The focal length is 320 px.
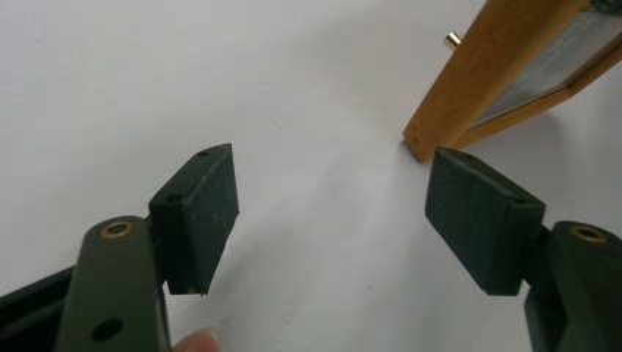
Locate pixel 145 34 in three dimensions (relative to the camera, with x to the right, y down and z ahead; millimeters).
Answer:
(-98, -84, 188)

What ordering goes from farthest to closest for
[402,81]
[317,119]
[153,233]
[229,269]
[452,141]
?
[402,81]
[317,119]
[452,141]
[229,269]
[153,233]

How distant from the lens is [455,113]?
134 mm

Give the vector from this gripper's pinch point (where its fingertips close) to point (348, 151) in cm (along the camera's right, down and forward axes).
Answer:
(1.4, -0.8, 5.6)

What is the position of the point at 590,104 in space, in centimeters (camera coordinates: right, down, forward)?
(19.4, -5.0, 22.0)

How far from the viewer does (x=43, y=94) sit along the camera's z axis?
15.2 cm

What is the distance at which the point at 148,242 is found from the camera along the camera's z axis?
0.216ft

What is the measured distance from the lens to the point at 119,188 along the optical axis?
0.132 m

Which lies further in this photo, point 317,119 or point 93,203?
point 317,119

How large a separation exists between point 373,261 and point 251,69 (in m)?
0.127

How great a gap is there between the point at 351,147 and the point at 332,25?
0.356 feet

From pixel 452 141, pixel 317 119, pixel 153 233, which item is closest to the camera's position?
pixel 153 233

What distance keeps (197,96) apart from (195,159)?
8.9 centimetres

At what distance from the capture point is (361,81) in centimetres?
19.6

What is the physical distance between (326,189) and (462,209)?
0.070m

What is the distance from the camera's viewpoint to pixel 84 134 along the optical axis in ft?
0.472

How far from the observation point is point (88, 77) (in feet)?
0.533

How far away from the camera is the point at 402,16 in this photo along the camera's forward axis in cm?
24.4

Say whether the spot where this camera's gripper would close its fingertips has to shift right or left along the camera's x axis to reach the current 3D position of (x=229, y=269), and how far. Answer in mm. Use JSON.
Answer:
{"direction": "left", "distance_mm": 36}

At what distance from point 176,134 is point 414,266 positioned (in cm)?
12.4

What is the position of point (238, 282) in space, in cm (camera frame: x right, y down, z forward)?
(-2.7, 4.0, 11.9)

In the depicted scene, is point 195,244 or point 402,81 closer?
point 195,244

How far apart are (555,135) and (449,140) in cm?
10.6

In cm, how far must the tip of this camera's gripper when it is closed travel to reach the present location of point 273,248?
4.5

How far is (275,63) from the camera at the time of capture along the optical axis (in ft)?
0.629

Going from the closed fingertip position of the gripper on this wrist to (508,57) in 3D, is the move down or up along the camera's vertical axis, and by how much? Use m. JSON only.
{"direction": "up", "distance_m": 0.035}

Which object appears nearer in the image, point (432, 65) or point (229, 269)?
point (229, 269)
